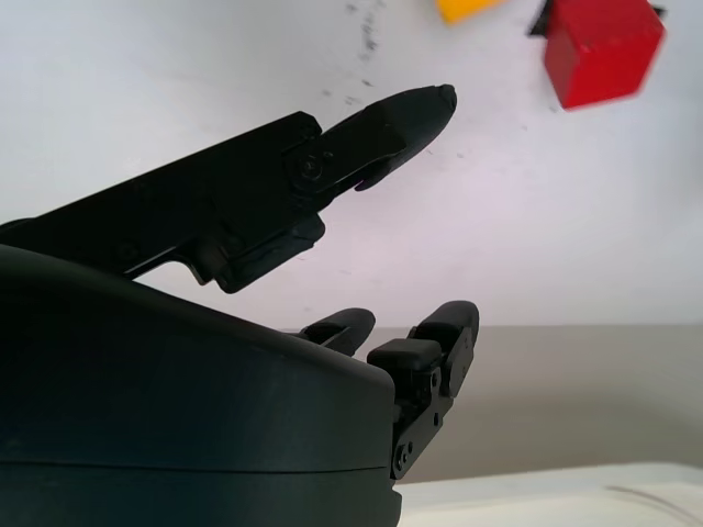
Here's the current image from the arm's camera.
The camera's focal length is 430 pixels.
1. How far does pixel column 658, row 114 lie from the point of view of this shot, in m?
0.371 meters.
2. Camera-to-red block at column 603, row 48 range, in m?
0.248 meters.
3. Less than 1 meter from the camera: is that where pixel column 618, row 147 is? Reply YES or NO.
YES.
